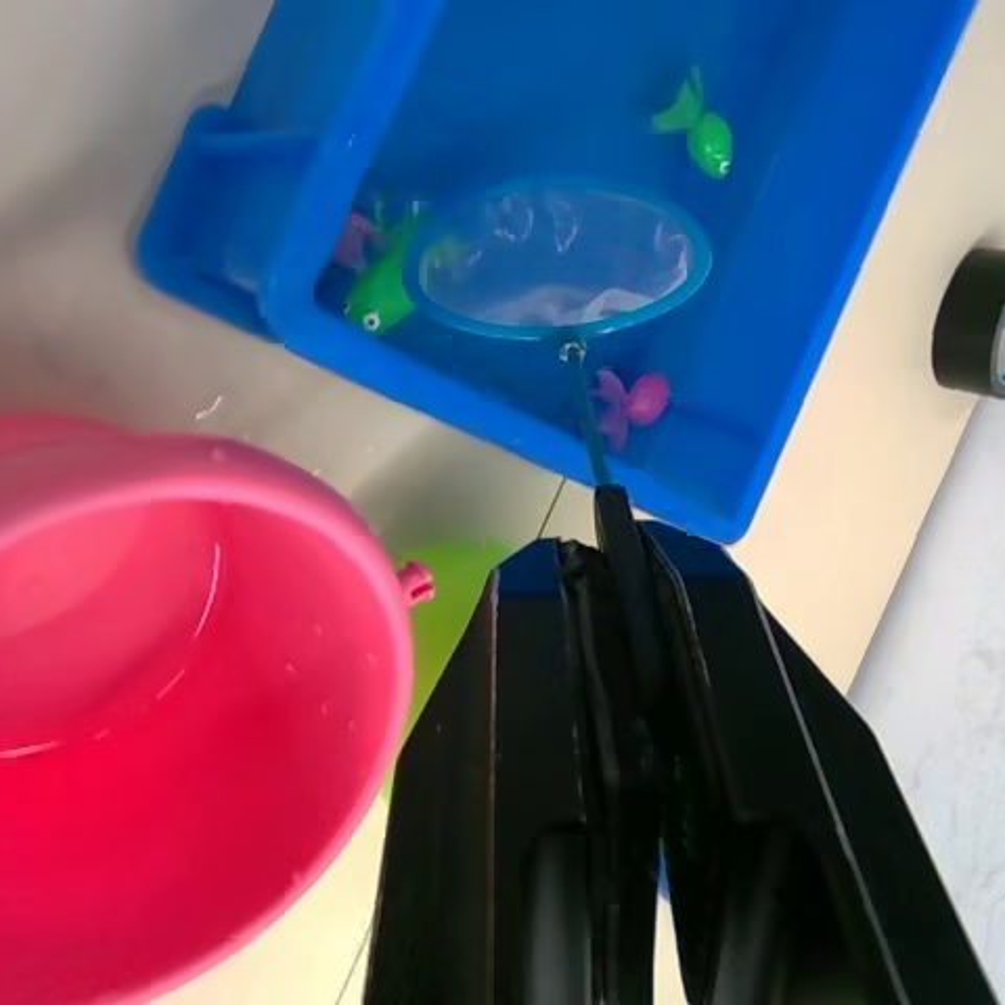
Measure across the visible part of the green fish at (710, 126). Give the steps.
True size ≈ 2.6 cm
Edges: (676, 98), (732, 145)
Size in the image = √((732 − 676)² + (145 − 98)²) = 73 px
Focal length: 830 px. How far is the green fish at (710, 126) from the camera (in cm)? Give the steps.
Distance = focal length × true size / size in the image = 830 × 2.6 / 73 = 29.6 cm
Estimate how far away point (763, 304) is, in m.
0.280
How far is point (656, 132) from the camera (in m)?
0.273
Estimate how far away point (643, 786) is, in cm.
6.2
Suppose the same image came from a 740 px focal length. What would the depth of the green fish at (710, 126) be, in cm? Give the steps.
Distance = focal length × true size / size in the image = 740 × 2.6 / 73 = 26.4 cm
